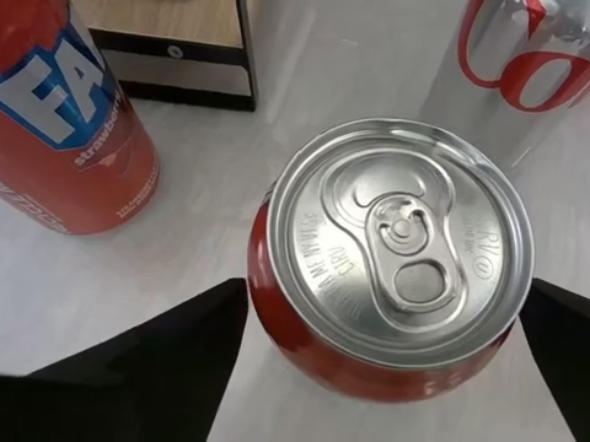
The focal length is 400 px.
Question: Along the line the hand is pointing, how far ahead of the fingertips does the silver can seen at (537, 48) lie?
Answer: 2.1 in

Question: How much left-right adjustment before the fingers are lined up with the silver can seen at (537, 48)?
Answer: right 2.3 in

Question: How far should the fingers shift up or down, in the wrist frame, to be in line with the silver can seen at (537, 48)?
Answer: up 2.6 in

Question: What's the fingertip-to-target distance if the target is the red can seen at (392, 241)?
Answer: 1.1 in

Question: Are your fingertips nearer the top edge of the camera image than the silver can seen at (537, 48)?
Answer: no

